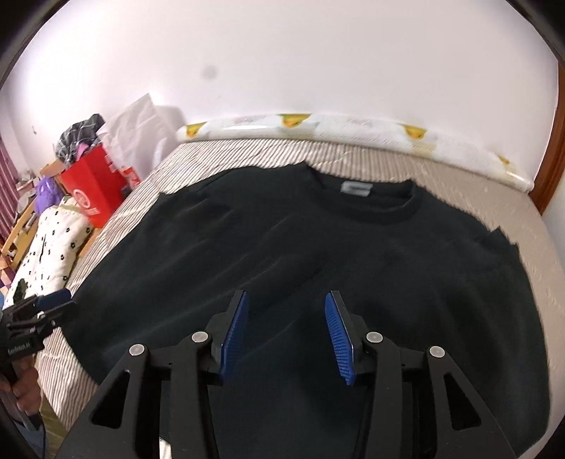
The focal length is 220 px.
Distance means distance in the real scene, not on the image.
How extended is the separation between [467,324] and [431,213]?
154 millimetres

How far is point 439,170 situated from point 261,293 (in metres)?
0.362

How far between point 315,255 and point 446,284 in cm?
14.6

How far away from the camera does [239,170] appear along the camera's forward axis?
314 mm

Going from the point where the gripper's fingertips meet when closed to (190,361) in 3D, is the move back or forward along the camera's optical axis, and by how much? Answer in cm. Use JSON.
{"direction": "back", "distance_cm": 6.7}

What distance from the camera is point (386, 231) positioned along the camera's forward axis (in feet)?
0.771

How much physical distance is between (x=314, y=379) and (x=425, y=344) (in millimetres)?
97

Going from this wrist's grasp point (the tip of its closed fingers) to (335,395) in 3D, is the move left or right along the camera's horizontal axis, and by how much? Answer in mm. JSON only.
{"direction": "right", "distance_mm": 35}

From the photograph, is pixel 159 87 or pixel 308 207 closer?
pixel 308 207

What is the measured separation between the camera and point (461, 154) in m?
0.295

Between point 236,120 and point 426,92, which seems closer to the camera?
point 426,92

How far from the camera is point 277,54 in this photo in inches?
12.20

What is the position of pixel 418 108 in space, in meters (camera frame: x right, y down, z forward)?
(0.254, -0.255, 0.306)

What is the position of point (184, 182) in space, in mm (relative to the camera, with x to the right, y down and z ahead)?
(-184, -109, 357)

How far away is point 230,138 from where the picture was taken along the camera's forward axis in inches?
16.80

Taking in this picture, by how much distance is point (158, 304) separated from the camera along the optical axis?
7.79 inches

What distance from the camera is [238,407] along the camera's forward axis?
129 millimetres

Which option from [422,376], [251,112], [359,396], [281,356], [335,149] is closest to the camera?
[422,376]

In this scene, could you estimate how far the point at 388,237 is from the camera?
9.05 inches

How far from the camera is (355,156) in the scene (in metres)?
0.346

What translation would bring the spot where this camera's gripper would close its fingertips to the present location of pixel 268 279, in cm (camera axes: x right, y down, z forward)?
(-1.7, -0.1, 7.8)

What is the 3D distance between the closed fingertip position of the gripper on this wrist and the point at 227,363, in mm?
64

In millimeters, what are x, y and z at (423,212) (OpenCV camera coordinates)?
(179, -38, 246)

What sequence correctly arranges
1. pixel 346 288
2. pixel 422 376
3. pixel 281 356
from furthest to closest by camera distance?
pixel 346 288, pixel 281 356, pixel 422 376

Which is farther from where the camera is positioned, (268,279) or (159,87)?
(159,87)

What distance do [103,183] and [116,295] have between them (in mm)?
496

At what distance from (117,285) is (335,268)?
26.0 cm
